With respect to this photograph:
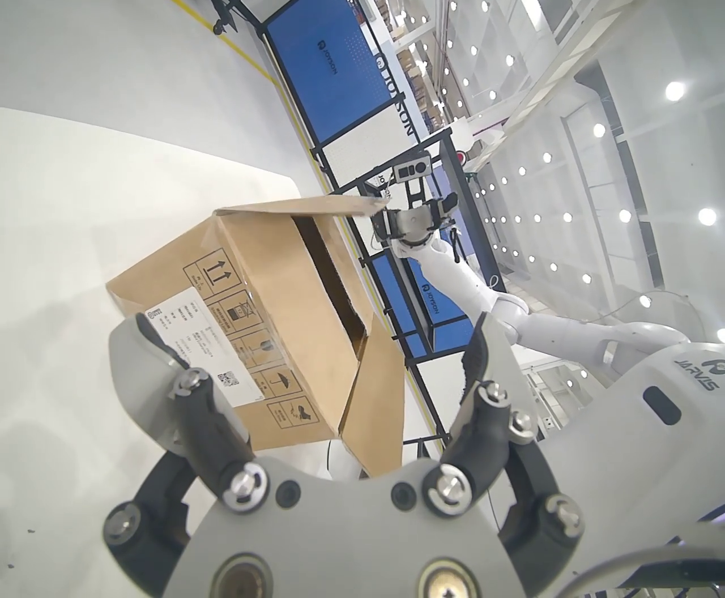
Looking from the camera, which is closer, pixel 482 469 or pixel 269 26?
pixel 482 469

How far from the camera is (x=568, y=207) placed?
4.68 meters

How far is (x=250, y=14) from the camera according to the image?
2.65 meters

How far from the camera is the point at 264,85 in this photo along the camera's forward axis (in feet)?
8.40

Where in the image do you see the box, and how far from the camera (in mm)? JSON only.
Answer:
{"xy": [256, 318], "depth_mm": 223}

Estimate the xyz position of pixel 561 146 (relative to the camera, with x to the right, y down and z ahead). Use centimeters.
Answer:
(363.5, -265.1, 433.2)

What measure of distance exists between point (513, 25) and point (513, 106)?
44.97 inches

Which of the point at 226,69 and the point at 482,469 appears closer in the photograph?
the point at 482,469

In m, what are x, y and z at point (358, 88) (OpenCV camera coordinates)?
(0.126, -2.279, 2.787)

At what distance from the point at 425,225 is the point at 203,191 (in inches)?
14.69

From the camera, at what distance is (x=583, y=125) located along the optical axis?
3.83m

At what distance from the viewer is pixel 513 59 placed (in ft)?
13.09

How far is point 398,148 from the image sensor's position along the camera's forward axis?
9.318 feet

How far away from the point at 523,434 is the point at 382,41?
4.04 m

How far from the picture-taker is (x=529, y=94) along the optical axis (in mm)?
3900

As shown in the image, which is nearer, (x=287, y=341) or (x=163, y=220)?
(x=287, y=341)

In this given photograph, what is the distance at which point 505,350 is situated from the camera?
0.333ft

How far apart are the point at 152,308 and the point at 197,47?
2541 millimetres
